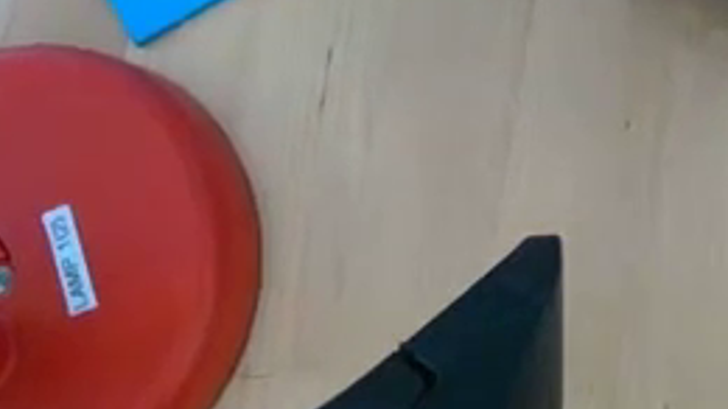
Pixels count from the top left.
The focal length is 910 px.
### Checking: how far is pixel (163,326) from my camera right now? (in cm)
29.5

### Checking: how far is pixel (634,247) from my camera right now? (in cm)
27.6

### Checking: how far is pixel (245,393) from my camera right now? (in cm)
31.0

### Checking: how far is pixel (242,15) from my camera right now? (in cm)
32.8

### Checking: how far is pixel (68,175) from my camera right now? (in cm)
31.1

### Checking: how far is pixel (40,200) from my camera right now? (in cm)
31.2

